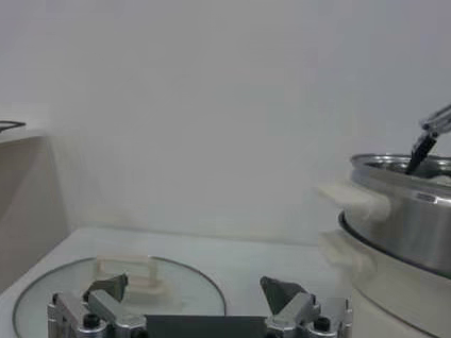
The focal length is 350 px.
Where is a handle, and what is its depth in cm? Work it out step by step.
Position in the image: (363, 203)
Endpoints: (317, 187), (389, 213)
Size in the image = sqrt((389 - 317)**2 + (213 - 187)**2) = 77 px
Actual size ~ 7.2 cm
Distance from the camera = focal length * actual size / size in the image = 350 * 7.2 / 77 = 32.7 cm
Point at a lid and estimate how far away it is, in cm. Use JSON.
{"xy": [164, 297], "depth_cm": 50.1}
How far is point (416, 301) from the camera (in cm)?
29.3
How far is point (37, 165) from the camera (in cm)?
74.7
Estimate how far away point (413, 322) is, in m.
0.297
